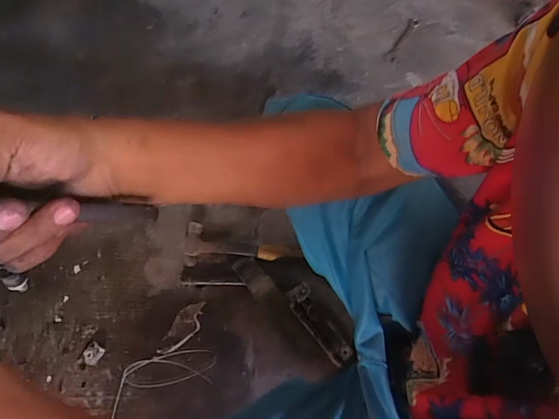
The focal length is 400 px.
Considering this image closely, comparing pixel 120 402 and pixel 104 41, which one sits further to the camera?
pixel 104 41

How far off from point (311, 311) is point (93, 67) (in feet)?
2.816

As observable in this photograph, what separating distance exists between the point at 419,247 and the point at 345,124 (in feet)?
0.669

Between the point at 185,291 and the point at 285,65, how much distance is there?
69.6 cm

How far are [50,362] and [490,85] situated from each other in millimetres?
855

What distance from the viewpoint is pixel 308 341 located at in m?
0.814

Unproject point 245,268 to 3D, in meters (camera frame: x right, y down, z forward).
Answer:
(-0.072, 0.126, 0.860)

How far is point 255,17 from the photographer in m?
1.219

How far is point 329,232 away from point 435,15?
1176mm

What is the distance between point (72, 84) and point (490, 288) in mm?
1121

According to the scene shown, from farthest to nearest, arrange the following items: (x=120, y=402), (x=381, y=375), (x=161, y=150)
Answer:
(x=120, y=402)
(x=381, y=375)
(x=161, y=150)

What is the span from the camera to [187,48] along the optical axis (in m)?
1.134

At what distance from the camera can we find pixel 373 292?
1.637ft

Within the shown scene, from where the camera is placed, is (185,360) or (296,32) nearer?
(185,360)

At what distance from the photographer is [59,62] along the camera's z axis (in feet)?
3.500

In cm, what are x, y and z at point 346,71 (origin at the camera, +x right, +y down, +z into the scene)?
(19.5, -40.2, 117.7)

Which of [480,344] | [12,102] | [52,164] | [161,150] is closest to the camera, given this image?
[52,164]

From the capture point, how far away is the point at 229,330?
81.2 cm

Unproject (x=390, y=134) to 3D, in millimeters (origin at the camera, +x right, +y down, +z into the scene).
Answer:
(96, -65, 350)

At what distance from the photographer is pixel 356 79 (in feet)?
3.833

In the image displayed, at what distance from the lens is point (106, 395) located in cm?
75.6

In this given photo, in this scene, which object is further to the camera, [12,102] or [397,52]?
[397,52]

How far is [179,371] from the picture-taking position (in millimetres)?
774
